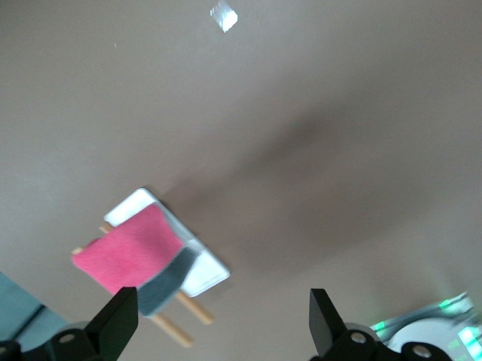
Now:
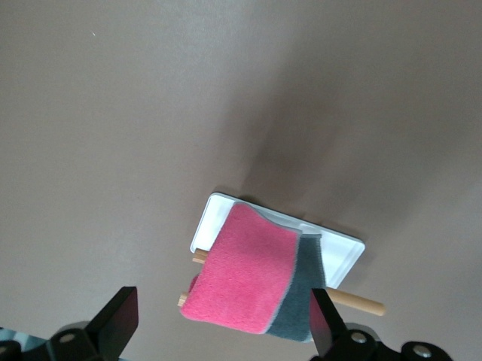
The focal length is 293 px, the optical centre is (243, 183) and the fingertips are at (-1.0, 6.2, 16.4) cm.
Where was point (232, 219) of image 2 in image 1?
[142, 214]
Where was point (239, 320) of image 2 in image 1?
[109, 282]
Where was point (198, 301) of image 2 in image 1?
[88, 256]
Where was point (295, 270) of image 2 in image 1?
[166, 268]
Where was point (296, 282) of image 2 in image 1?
[162, 276]
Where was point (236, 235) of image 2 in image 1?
[139, 225]
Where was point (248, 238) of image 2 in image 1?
[147, 232]
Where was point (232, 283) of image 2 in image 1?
[117, 256]
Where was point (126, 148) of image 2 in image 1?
[96, 125]
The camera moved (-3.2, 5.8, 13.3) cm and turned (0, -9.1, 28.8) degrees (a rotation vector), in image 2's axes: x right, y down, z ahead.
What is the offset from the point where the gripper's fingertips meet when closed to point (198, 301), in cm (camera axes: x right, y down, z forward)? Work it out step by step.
In image 1: (88, 256)
Lens distortion: small
With the camera's turn undone = (88, 256) rotated by (0, 9.1, -28.8) degrees = (191, 303)
Parallax in x = 191 - 198 = -7 px, too small to triangulate
Depth by eye ≈ 30.3 cm
Right of the camera = (x - centre x) × depth / focal length = (198 - 243) × 30.3 / 293 = -4.7 cm
Down from the camera = (y - centre y) × depth / focal length = (301 - 183) × 30.3 / 293 = 12.2 cm
Offset = (right, down, depth) - fingertips = (-4.7, 12.2, 30.3) - (-1.0, 6.2, 16.4) = (-3.7, 6.0, 13.9) cm
Between the fingers? no
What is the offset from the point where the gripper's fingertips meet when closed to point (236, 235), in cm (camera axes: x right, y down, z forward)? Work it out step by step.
In image 1: (139, 225)
Lens distortion: small, but the point shifts too little to triangulate reliably
Depth by eye ≈ 33.9 cm
Right of the camera = (x - centre x) × depth / focal length = (236 - 243) × 33.9 / 293 = -0.8 cm
Down from the camera = (y - centre y) × depth / focal length = (235 - 183) × 33.9 / 293 = 6.0 cm
Offset = (right, down, depth) - fingertips = (-0.8, 6.0, 33.9) - (-1.0, 6.2, 16.4) = (0.2, -0.2, 17.5) cm
Between the fingers? no
